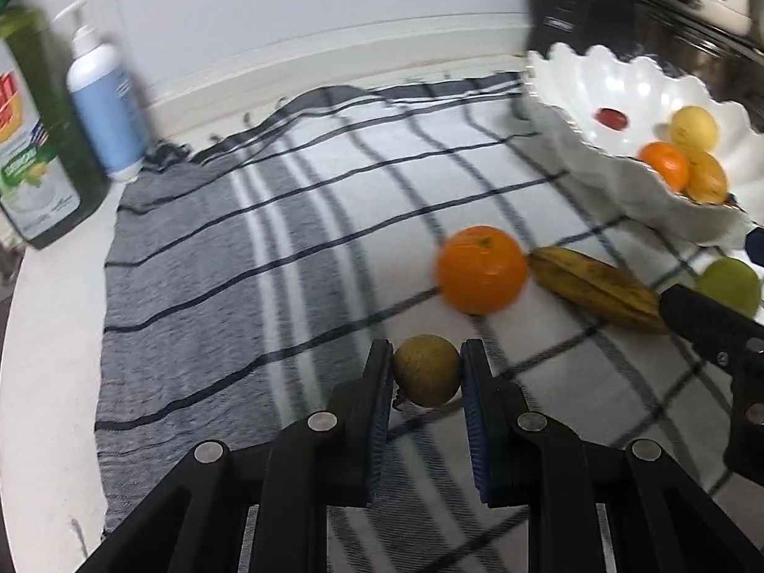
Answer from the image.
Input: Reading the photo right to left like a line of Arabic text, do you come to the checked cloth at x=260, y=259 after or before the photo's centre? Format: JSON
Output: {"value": "after"}
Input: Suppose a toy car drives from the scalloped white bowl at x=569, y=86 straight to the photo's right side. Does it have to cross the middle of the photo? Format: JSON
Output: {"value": "no"}
